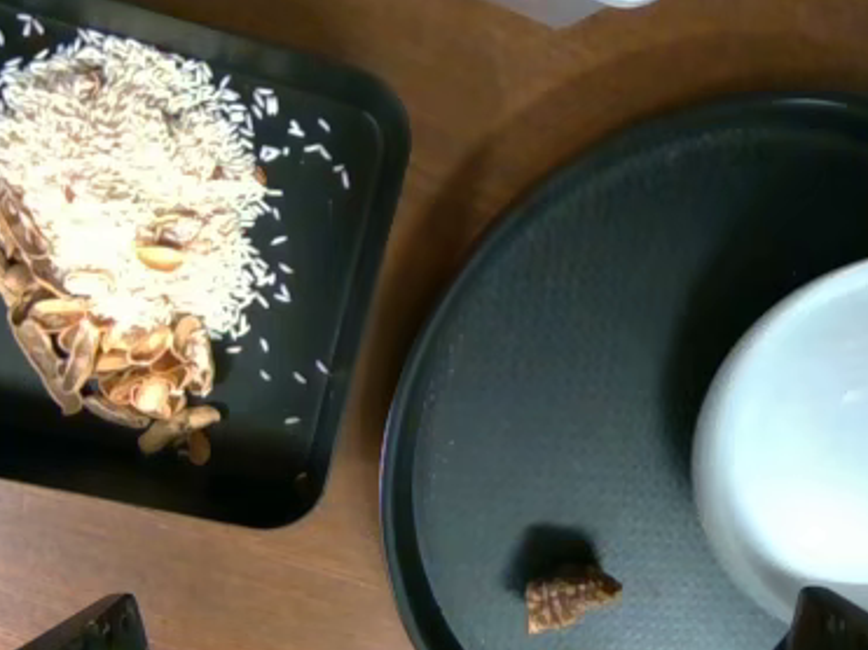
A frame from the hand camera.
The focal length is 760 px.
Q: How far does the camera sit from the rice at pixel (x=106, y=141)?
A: Approximately 299 mm.
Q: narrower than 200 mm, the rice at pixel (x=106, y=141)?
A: yes
